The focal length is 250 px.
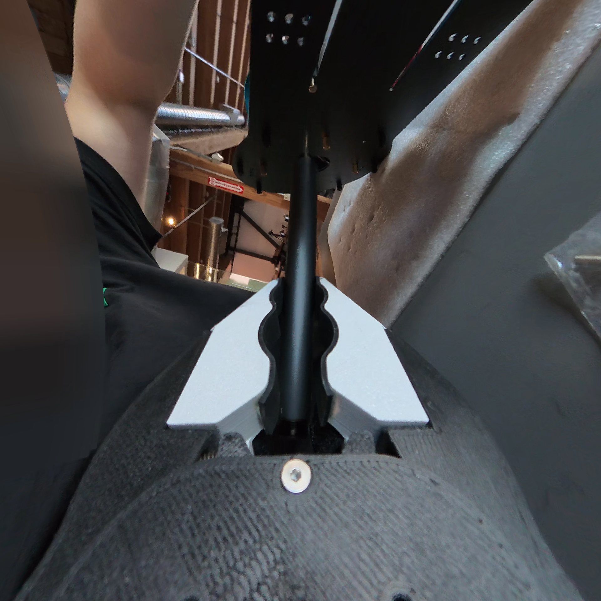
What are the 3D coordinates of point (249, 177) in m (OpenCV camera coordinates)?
(-0.055, -0.134, 0.274)

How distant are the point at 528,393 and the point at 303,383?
8.2cm

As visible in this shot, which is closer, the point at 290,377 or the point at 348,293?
the point at 290,377

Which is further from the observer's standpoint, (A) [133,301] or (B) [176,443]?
(A) [133,301]

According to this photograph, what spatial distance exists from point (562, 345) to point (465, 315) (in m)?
0.040

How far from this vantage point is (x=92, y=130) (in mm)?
299

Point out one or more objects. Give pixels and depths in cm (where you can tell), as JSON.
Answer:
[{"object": "black rod", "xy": [299, 260], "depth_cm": 13.3}, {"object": "clear bag", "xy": [582, 286]}, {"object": "dark panel", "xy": [504, 325], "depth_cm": 9.8}, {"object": "round black hub", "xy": [293, 156]}]

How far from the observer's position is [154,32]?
0.785 feet

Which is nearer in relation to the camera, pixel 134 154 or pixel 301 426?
pixel 301 426

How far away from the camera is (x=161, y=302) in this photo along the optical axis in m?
0.270

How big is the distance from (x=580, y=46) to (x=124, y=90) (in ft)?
1.259

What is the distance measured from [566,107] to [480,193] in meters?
0.037

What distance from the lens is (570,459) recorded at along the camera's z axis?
70mm

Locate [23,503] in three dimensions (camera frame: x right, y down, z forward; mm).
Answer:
(-150, 110, 137)

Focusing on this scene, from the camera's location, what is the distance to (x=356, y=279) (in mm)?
253

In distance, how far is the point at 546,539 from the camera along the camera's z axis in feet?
0.231

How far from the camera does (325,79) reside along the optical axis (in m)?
0.153

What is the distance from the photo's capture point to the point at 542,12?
113 mm
